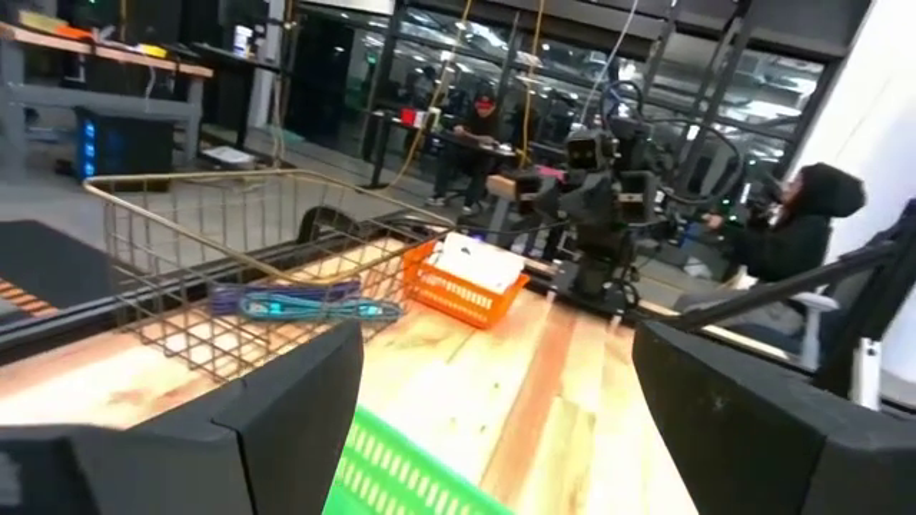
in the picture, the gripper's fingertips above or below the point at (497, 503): above
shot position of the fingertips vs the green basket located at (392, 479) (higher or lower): higher
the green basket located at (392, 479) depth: 27 centimetres
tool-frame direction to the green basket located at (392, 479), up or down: down
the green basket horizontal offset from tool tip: 5 centimetres left
